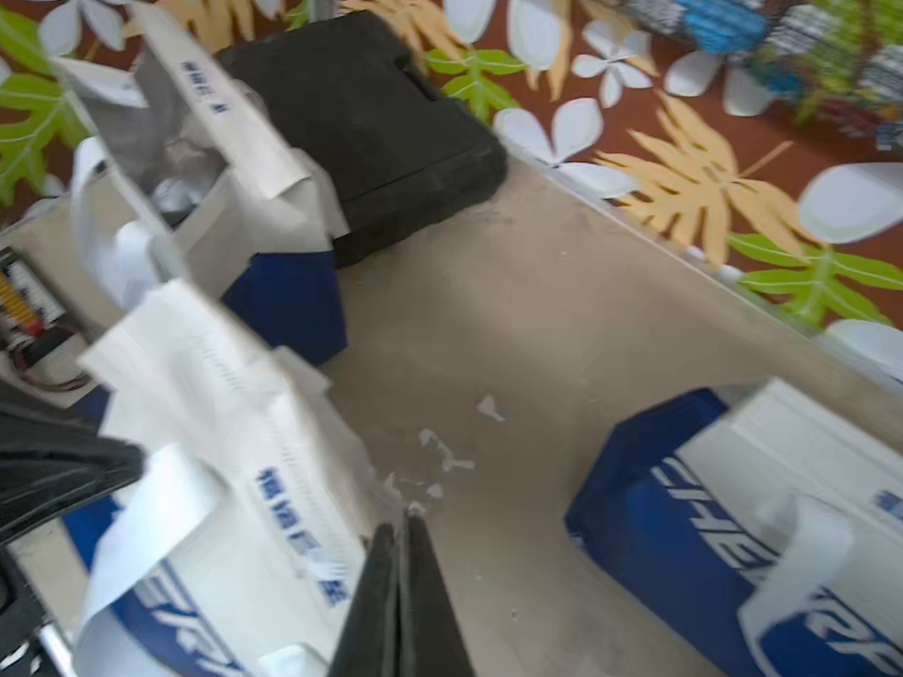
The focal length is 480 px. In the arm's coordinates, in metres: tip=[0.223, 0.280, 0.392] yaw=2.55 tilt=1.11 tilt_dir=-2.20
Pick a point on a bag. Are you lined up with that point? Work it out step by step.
Bag: pixel (830, 573)
Where the gripper would land if lowered straight down: (361, 639)
Error right in the image ≈ 0.245 m
Error up in the image ≈ 0.023 m
Image right, in the arm's axes = (cos(yaw), sin(yaw)) = (cos(2.55), sin(2.55)) = (-0.830, 0.558)
Image up, in the arm's axes = (-sin(yaw), cos(yaw)) = (-0.558, -0.830)
Move = error right × image right + error up × image up = 0.245 × (-0.830, 0.558) + 0.023 × (-0.558, -0.830) = (-0.216, 0.118) m
New position = tip + move = (0.223, 0.280) + (-0.216, 0.118) = (0.007, 0.398) m
Distance to move = √((-0.216)² + 0.118²) = 0.246 m
Lined up (within 0.02 m)? 0.246 ≥ 0.02, so no
